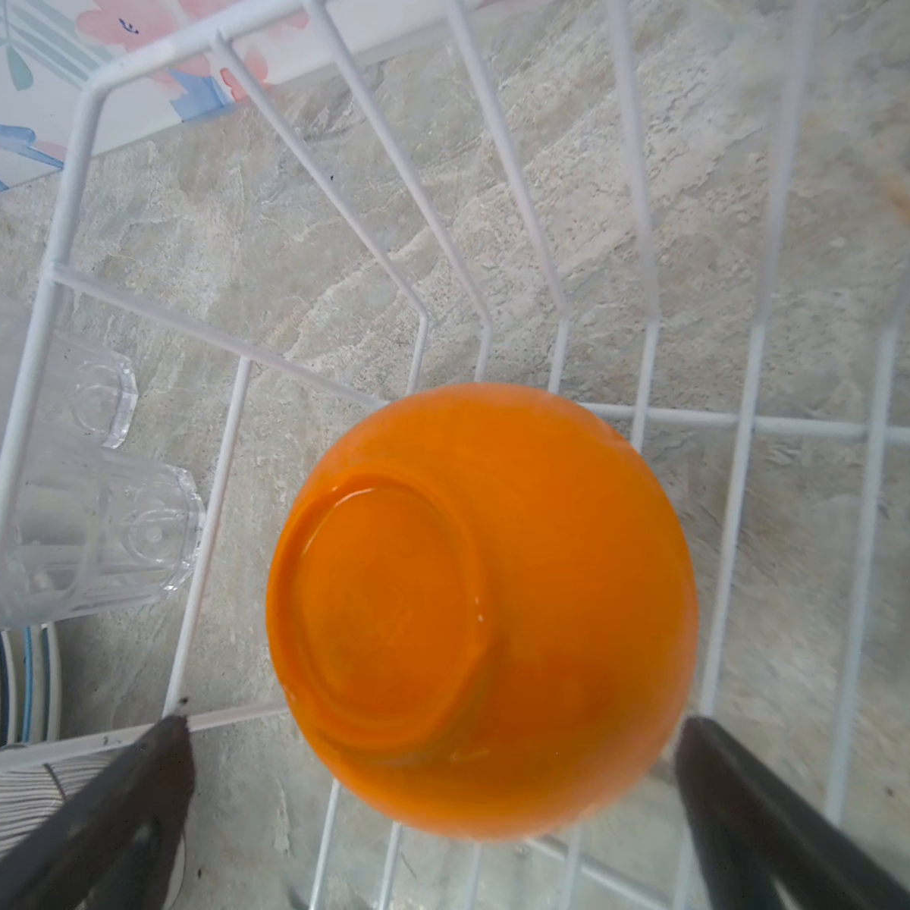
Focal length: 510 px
<question>how to center the jaws on the orange bowl located at 479,615? left or right, up or down, how much
Use centimetres. No need to be exact. Answer in JSON. Use signs: + is right and up.</question>
<answer>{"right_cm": 1, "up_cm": 2}</answer>
<question>Tell me whether the jaws would still fall short of the orange bowl located at 479,615 once pushed 2.3 cm along their axis. Answer in JSON.</question>
<answer>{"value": false}</answer>
